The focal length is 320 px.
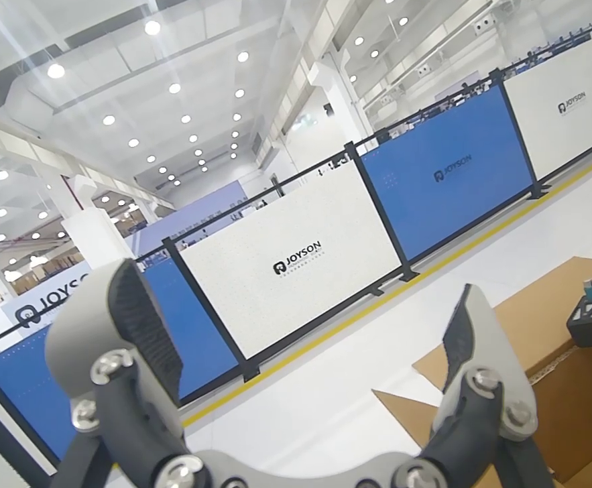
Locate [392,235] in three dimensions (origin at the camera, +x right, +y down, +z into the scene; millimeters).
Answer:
(774, -66, 2567)

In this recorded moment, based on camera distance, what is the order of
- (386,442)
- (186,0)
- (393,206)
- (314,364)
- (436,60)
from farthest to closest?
1. (436,60)
2. (186,0)
3. (393,206)
4. (314,364)
5. (386,442)

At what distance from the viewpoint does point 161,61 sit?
9481 mm

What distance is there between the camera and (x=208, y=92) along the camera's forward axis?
38.114 feet

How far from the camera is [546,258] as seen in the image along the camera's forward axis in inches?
73.56

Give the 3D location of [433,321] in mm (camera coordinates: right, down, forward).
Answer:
(817, 459, 1857)

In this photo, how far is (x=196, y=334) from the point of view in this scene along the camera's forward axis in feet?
7.555

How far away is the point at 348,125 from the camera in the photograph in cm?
1095.1

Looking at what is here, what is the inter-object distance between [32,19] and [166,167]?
20.522ft

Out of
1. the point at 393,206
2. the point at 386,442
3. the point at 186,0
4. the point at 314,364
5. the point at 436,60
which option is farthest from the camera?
the point at 436,60

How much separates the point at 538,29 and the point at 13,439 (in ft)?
44.577

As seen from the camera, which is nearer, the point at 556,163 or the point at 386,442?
the point at 386,442

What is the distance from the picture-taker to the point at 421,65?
11614 mm

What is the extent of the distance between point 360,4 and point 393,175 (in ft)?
31.279

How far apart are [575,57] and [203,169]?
38.591 feet

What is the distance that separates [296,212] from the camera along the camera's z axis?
2.415 m

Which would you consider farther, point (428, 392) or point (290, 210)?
point (290, 210)

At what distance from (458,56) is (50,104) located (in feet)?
41.968

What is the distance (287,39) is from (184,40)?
3.412 m

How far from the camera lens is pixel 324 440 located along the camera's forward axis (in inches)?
55.68

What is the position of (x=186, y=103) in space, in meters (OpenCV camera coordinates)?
(-3.857, -4.961, 11.620)

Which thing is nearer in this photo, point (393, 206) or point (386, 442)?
point (386, 442)

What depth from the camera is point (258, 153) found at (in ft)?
42.498
